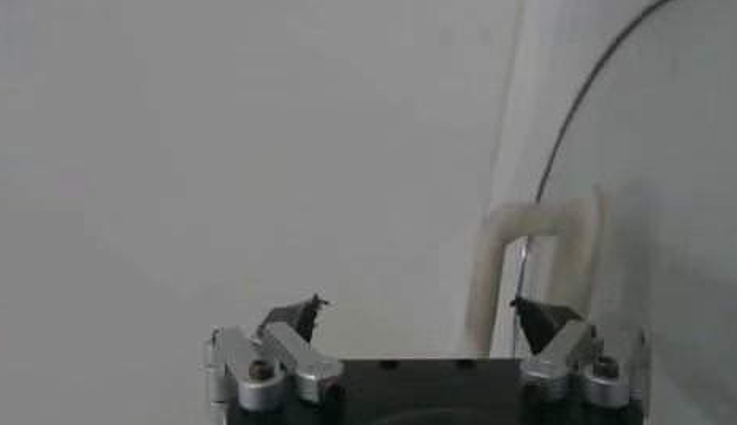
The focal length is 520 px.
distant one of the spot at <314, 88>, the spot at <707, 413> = the spot at <314, 88>
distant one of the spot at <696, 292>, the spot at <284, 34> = the spot at <284, 34>
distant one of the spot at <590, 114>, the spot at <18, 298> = the spot at <18, 298>
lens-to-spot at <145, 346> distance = 54.5 centimetres
